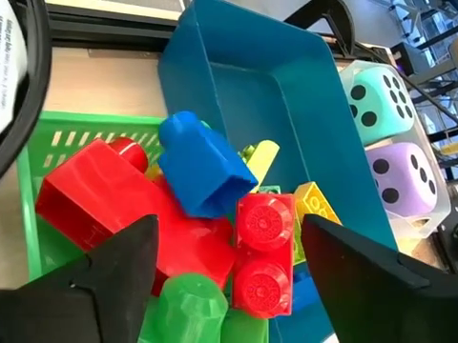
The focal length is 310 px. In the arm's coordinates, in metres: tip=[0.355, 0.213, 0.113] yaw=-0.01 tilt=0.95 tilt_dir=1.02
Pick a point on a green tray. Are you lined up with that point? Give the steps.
Green tray: at (33, 248)
Going straight down, the gripper lands at: (172, 248)
Gap right in the picture: about -0.054 m
Gap up in the picture: about -0.004 m
Picture right, in the arm's axes = (cos(yaw), sin(yaw)) = (cos(-0.01), sin(-0.01)) = (1.000, -0.010)
Picture up, in the arm's axes = (-sin(yaw), cos(yaw)) = (0.010, 1.000)
Move = gap right * picture right + gap up * picture up = -0.054 * (1.000, -0.010) + (-0.004) * (0.010, 1.000) = (-0.054, -0.003) m
Goal = tip + move = (0.355, 0.213) + (-0.054, -0.003) = (0.301, 0.210) m
Length of the move = sqrt((-0.054)^2 + (-0.003)^2) = 0.054 m
Lined up (within 0.02 m)? 0.054 >= 0.02, so no
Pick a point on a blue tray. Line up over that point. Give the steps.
Blue tray: at (281, 86)
Going straight down, the gripper lands at: (172, 248)
Gap right in the picture: about 0.171 m
Gap up in the picture: about 0.221 m
Picture right, in the arm's axes = (cos(yaw), sin(yaw)) = (cos(-0.01), sin(-0.01)) = (1.000, -0.010)
Picture up, in the arm's axes = (-sin(yaw), cos(yaw)) = (0.010, 1.000)
Move = gap right * picture right + gap up * picture up = 0.171 * (1.000, -0.010) + 0.221 * (0.010, 1.000) = (0.173, 0.219) m
Goal = tip + move = (0.355, 0.213) + (0.173, 0.219) = (0.528, 0.432) m
Length of the move = sqrt(0.173^2 + 0.219^2) = 0.279 m
Already lined up (within 0.02 m)? 0.279 >= 0.02, so no
